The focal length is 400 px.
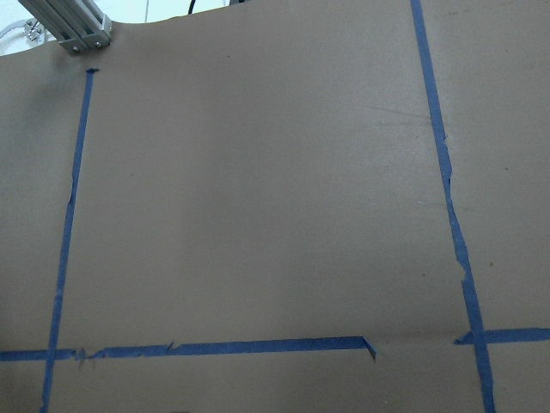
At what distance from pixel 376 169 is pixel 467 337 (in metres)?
0.16

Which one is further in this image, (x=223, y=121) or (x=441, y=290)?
(x=223, y=121)

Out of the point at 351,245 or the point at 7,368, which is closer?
the point at 351,245

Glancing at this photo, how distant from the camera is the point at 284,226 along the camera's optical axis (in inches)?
15.10

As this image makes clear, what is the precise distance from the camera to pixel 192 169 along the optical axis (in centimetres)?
42.8

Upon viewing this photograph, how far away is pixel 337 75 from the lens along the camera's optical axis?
425mm

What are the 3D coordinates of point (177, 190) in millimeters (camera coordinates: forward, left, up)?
(424, 105, 16)

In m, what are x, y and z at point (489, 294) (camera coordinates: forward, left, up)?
(0.325, -0.174, -0.073)

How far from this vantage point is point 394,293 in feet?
1.12

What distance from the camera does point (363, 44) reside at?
0.43 meters

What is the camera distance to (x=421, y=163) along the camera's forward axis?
1.225 ft

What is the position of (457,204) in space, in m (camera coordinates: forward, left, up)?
(0.354, -0.162, 0.001)

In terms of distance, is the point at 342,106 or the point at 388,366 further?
the point at 342,106

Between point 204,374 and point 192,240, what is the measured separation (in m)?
0.13

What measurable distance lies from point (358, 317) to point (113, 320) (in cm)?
23.7

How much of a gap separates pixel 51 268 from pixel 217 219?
192mm

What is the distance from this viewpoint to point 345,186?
0.38m

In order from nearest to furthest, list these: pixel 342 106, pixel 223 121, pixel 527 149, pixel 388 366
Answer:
pixel 388 366, pixel 527 149, pixel 342 106, pixel 223 121

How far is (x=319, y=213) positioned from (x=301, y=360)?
0.13 metres

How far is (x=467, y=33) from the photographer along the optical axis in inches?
15.99

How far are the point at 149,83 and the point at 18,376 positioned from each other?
345 mm

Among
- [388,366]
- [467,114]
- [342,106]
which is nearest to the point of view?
[388,366]

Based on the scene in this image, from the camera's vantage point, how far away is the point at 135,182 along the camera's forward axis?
43.9 centimetres
